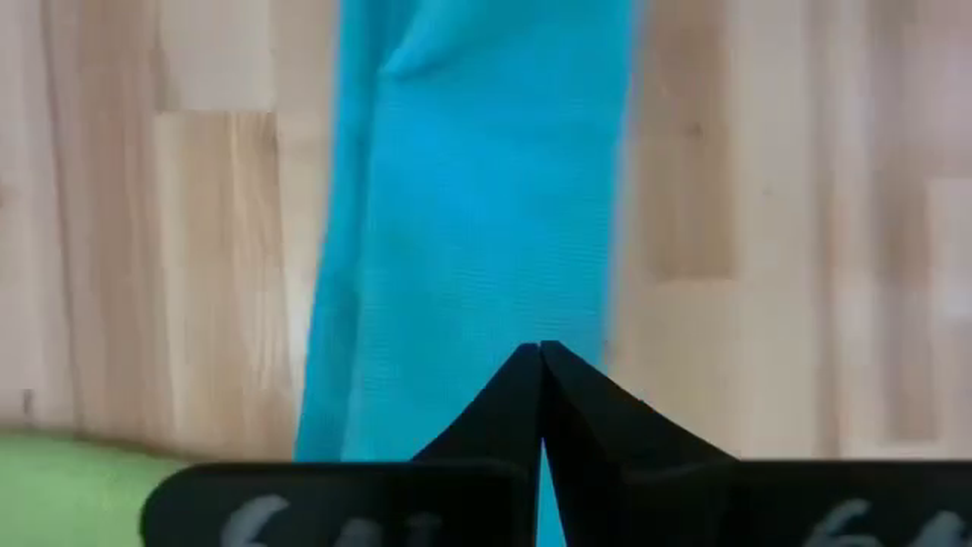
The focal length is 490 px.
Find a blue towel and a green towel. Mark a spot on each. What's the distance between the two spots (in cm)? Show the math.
Blue towel: pixel (483, 81), depth ≈ 17.9 cm
Green towel: pixel (76, 485), depth ≈ 16.5 cm
Offset across the image ≈ 19.8 cm
Depth offset = 17.9 - 16.5 = 1.4 cm
Total distance = √(offset across the image² + depth offset²) = √(19.8² + 1.4²) = 19.8 cm
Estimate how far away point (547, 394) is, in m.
0.085
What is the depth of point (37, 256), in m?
0.170
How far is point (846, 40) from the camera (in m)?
0.190
